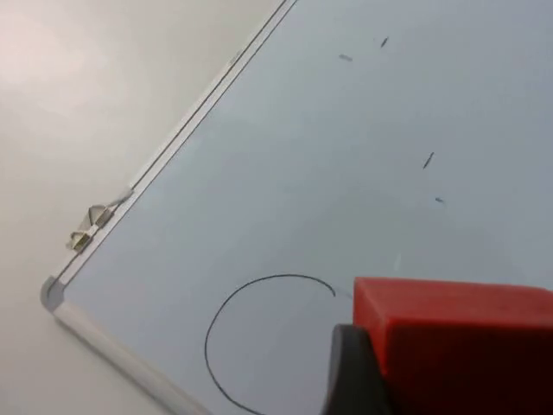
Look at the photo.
Tell me the distance between the camera and the red cube @ 454,341. Round it.
Roughly 10 cm.
Tell me the distance between the camera and the point at 200,256. Round it.
Roughly 46 cm.
Tell me the distance between the camera and the point at 204,315. Round it.
Roughly 44 cm.
Tell me the distance between the camera and the point at 186,58. Round it.
Roughly 55 cm.
Tell me the distance between the camera and the point at 184,50. Round it.
Roughly 55 cm.
Tell me the distance between the camera and the point at 177,86. Round it.
Roughly 54 cm.
distance the point at 302,194 and the red cube @ 454,341
Round it.
Roughly 38 cm.
